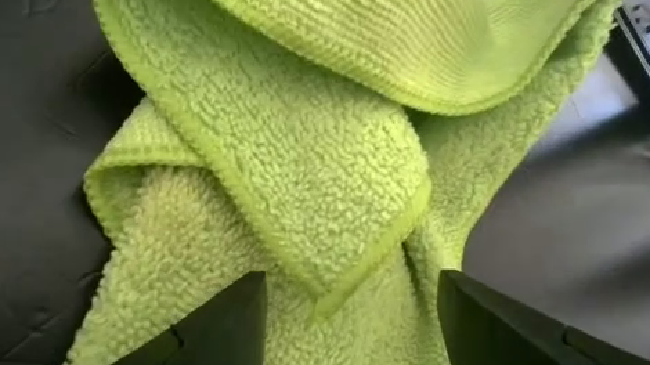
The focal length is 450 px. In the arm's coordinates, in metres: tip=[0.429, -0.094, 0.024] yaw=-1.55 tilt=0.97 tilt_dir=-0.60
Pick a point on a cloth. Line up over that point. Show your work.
Cloth: at (324, 241)
Going straight down, the gripper lands at: (344, 297)
Gap right in the picture ≈ -0.011 m
Gap up in the picture ≈ 0.011 m
Picture right, in the arm's axes = (cos(yaw), sin(yaw)) = (cos(-1.55), sin(-1.55)) = (0.021, -1.000)
Picture up, in the arm's axes = (-sin(yaw), cos(yaw)) = (1.000, 0.021)
Move = gap right * picture right + gap up * picture up = -0.011 * (0.021, -1.000) + 0.011 * (1.000, 0.021) = (0.011, 0.011) m
New position = tip + move = (0.429, -0.094) + (0.011, 0.011) = (0.440, -0.083) m
Distance to move = sqrt(0.011^2 + 0.011^2) = 0.016 m
Already lined up (within 0.02 m)? 0.016 < 0.02, so yes
